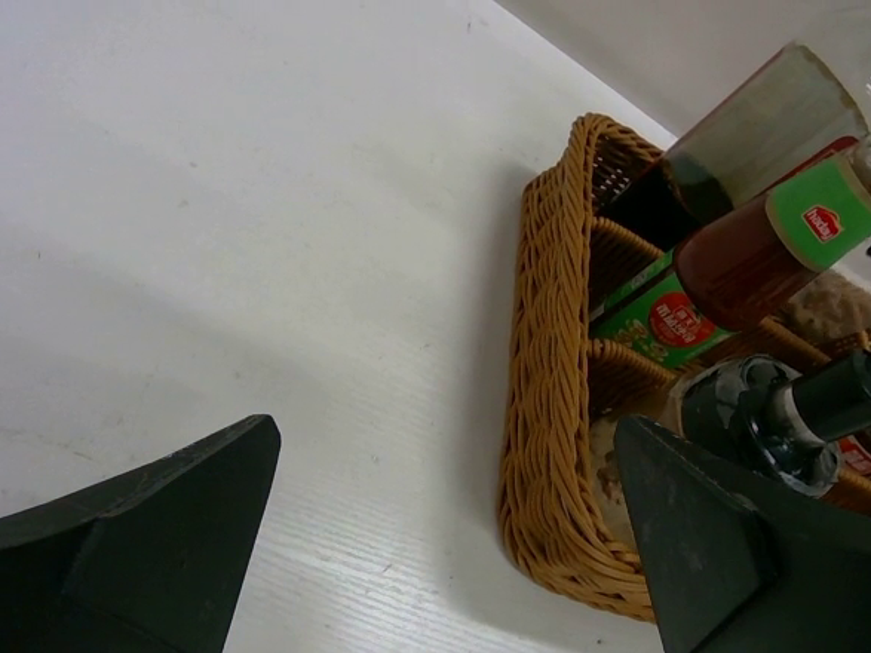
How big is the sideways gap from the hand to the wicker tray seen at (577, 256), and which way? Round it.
Relative to the jaws, the side-to-side position of the wicker tray seen at (577, 256) is 6 cm to the right.
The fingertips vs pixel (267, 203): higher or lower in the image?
In the image, the fingertips appear lower than pixel (267, 203).
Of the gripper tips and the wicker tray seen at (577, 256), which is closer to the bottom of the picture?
The gripper tips are nearer the bottom of the picture than the wicker tray seen at (577, 256).
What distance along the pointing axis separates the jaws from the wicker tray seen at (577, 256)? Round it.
In the gripper's forward direction, the gap from the tips to the wicker tray seen at (577, 256) measures 14 cm.
